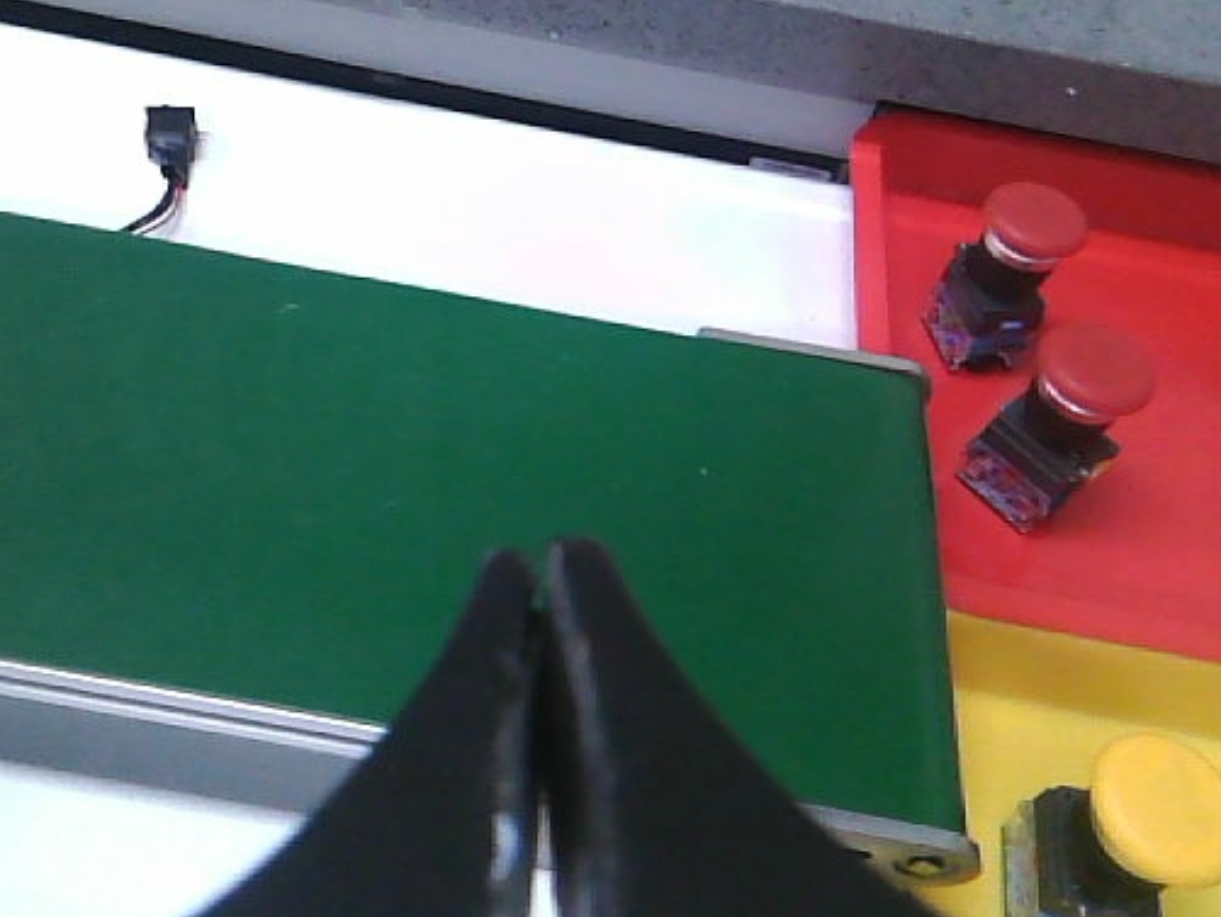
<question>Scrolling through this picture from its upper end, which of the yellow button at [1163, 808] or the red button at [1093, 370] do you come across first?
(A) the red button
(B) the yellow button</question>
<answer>(A)</answer>
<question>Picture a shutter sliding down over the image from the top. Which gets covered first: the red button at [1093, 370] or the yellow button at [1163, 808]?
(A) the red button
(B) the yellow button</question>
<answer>(A)</answer>
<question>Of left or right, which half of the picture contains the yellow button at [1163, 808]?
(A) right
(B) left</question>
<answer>(A)</answer>
